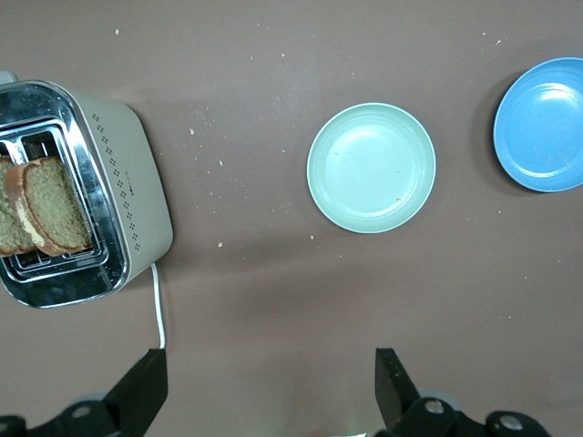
Were the toaster seen at x=138, y=182 dragged directly away from the gripper, would it drift left or right in this view?
[A] right [B] left
B
If someone accidentally deleted half the image and the toaster seen at x=138, y=182 survived, which half went, right or left?
[A] left [B] right
B
